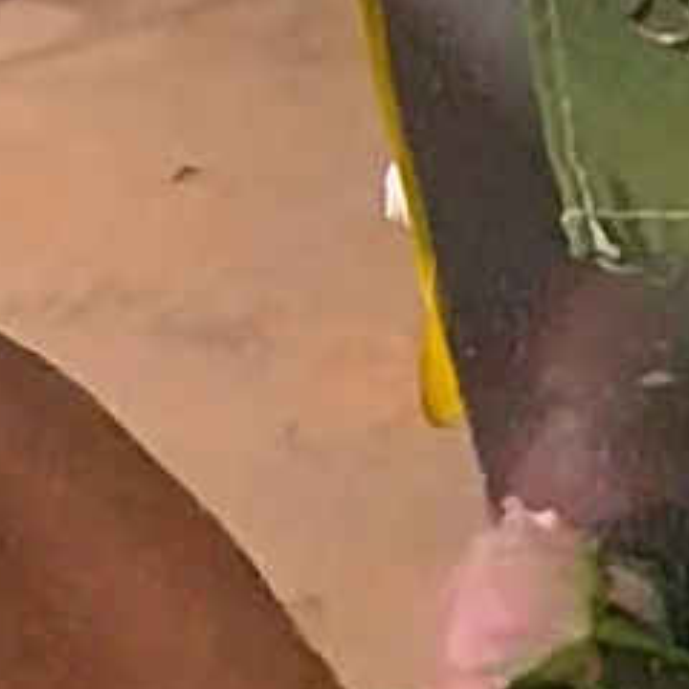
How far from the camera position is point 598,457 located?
0.531m

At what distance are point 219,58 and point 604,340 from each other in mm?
1243

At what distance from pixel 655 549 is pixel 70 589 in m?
0.220

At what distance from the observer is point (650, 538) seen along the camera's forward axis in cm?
56.2

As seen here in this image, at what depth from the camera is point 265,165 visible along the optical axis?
5.379 ft

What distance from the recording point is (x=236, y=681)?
0.432 metres

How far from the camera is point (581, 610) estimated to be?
1.669 feet

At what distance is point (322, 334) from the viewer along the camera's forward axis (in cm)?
160.4

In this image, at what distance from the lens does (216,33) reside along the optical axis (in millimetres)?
1671

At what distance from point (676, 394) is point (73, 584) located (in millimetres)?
172

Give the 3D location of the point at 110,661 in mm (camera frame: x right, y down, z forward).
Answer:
(-56, 76, 428)

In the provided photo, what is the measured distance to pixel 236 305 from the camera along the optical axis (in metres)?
1.629

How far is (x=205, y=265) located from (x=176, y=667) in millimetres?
1238

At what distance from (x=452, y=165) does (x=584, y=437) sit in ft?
0.427

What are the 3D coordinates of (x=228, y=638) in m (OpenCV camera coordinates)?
(-0.028, 0.071, 0.432)

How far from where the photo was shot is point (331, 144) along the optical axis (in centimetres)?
160.7

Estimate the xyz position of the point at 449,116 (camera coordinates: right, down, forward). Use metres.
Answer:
(0.025, -0.055, 0.409)
